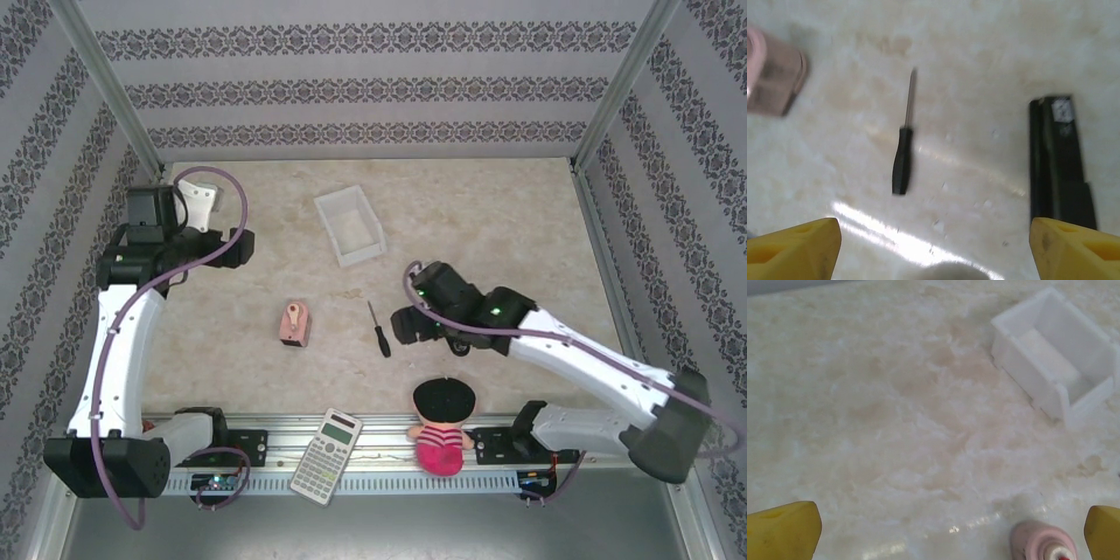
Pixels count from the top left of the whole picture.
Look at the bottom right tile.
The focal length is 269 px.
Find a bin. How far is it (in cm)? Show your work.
Pixel: (1030, 373)
Opposite edges: (1013, 307), (1101, 402)
Apparent size = sqrt((1101 - 1013)^2 + (402 - 307)^2) = 129 px
Physical size: about 18.7 cm
Depth = focal length * physical size / apparent size = 269 * 18.7 / 129 = 39.0 cm
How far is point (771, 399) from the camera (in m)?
0.40
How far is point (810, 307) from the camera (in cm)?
46.8
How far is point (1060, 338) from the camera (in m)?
0.44
